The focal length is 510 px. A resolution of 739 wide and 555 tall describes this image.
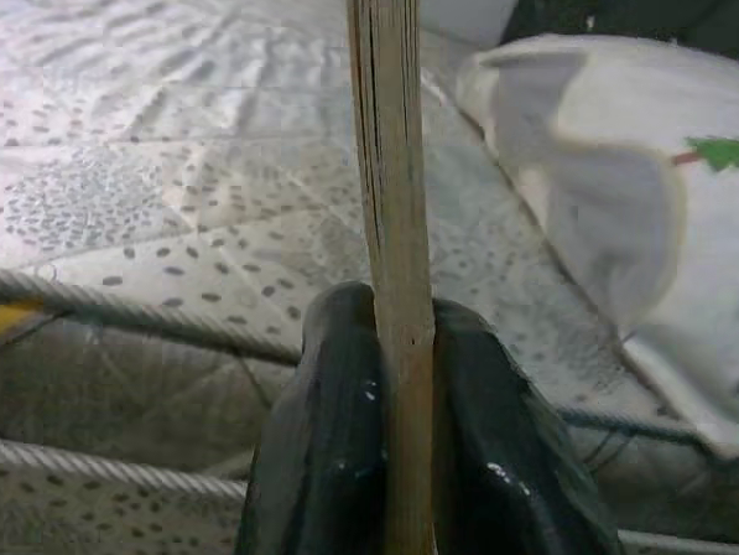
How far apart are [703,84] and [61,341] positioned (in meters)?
0.477

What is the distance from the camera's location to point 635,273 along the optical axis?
1.086ft

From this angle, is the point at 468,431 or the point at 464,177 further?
the point at 464,177

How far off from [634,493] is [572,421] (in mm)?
61

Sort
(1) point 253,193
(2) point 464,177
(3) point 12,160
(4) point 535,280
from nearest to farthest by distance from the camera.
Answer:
(3) point 12,160 → (1) point 253,193 → (4) point 535,280 → (2) point 464,177

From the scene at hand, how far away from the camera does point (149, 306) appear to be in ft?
0.732

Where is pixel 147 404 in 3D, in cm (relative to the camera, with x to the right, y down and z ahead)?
(-9.8, 5.6, 22.2)

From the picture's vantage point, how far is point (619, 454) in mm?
275

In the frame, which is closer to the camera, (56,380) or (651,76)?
(56,380)

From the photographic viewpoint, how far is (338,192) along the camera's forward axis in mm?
380

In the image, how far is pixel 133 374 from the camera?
0.218 metres

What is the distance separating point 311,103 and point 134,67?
0.173 metres

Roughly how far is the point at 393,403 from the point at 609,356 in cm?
29.8

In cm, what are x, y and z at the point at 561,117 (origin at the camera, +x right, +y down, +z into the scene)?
(17.4, -14.6, 46.3)

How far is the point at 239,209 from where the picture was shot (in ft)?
1.020

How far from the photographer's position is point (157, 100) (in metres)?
0.401

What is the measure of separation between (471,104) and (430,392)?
2.206ft

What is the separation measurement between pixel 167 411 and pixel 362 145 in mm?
189

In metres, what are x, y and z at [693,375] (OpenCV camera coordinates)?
(0.185, 0.056, 0.289)

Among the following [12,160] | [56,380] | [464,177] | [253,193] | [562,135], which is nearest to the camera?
[56,380]

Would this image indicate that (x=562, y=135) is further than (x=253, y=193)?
Yes

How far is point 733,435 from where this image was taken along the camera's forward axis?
10.78 inches

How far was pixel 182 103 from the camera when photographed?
16.33 inches
